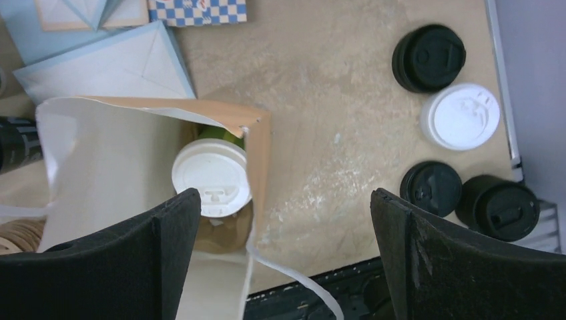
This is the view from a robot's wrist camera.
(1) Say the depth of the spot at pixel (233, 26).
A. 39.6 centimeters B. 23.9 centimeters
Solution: A
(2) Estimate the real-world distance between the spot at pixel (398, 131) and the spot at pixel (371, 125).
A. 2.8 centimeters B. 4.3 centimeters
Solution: B
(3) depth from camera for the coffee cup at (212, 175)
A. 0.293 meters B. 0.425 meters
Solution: A
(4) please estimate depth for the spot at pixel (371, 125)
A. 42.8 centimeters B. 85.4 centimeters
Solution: A
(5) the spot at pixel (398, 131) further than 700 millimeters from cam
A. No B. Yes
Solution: A
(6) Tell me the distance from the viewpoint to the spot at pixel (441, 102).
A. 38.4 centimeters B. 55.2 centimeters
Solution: A
